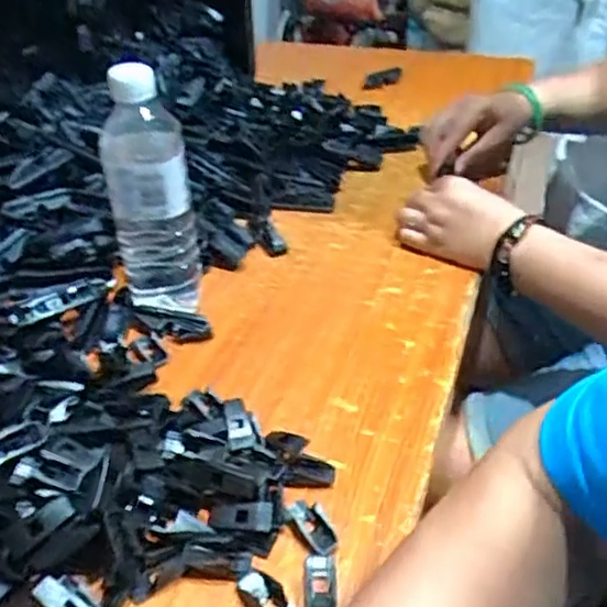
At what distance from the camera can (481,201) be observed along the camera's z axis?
25.67 inches

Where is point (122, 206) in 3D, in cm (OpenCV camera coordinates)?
(-14.5, -7.8, 54.4)

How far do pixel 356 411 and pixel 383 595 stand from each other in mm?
229

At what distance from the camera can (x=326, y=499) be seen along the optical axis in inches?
17.30

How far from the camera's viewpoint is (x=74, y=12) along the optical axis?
3.372 feet

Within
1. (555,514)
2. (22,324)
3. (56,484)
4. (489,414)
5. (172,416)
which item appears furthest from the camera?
(489,414)

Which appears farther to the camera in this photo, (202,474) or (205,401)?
(205,401)

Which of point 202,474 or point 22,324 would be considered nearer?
point 202,474

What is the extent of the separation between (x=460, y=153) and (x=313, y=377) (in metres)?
0.412

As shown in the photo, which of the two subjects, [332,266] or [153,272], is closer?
[153,272]

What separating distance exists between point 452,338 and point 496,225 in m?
0.136

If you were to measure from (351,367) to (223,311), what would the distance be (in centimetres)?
13.6

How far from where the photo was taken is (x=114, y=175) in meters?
0.536

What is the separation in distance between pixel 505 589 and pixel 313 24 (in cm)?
277.5

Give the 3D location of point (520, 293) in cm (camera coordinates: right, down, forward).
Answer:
(20.2, -1.0, 63.4)

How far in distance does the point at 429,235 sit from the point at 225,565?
38.6 cm

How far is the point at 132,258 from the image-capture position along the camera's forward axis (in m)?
0.594

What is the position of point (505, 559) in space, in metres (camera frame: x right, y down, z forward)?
(0.084, 0.106, 0.281)

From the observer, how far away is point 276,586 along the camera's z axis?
39.0 centimetres

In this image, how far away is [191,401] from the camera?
1.681 feet

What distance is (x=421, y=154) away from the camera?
872 mm

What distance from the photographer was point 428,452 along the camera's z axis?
18.77 inches

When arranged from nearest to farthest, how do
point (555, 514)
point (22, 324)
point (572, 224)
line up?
point (555, 514) < point (22, 324) < point (572, 224)
